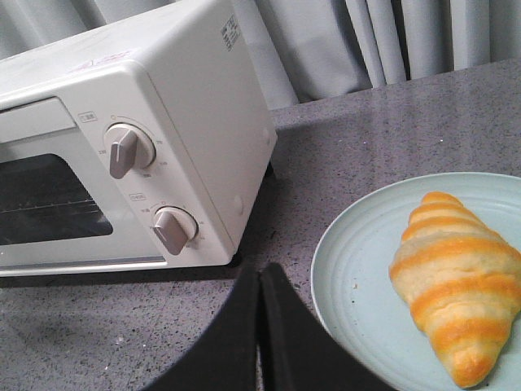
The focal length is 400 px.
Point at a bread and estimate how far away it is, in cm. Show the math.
Location: (457, 282)
Endpoints: (419, 329), (499, 235)
Apparent span = sqrt((499 - 419)**2 + (329 - 235)**2) = 123 px
Physical span ~ 7.8 cm
Distance = focal length * physical span / apparent span = 400 * 7.8 / 123 = 25.4 cm
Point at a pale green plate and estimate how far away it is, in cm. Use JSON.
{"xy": [365, 285], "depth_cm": 30.6}
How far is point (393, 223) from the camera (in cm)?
34.6
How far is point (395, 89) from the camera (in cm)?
56.4
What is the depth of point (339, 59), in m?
0.593
